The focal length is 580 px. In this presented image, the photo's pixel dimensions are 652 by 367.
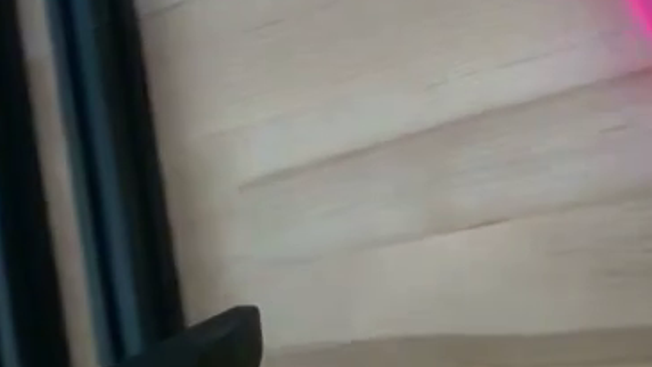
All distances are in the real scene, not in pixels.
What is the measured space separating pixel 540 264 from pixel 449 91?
5.3cm

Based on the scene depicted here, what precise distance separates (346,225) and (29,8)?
15.5 cm

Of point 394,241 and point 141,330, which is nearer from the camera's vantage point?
point 394,241

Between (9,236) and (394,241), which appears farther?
(9,236)

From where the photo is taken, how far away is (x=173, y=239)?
0.641ft

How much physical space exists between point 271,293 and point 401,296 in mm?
42

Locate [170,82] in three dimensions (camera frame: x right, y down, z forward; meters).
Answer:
(-0.049, -0.032, 0.200)

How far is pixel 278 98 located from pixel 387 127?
0.04 meters

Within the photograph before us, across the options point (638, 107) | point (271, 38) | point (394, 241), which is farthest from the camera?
point (271, 38)

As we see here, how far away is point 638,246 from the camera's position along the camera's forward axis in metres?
0.13

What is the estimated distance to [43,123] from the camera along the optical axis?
233 mm

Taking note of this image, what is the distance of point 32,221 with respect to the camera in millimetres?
224

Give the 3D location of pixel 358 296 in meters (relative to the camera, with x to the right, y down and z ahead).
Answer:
(0.010, 0.033, 0.165)

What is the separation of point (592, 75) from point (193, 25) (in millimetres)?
124

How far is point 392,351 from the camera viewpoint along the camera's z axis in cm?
15.9

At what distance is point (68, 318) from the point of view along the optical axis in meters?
0.22

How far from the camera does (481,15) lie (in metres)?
0.16

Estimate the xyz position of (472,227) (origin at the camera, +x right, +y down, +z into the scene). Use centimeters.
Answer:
(4.0, 1.2, 15.3)

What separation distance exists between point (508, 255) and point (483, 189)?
0.063 ft

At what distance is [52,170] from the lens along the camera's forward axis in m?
0.23

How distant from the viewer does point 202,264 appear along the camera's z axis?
0.19m

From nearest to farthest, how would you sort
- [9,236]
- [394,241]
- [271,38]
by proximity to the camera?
[394,241]
[271,38]
[9,236]

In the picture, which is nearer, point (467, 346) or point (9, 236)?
point (467, 346)
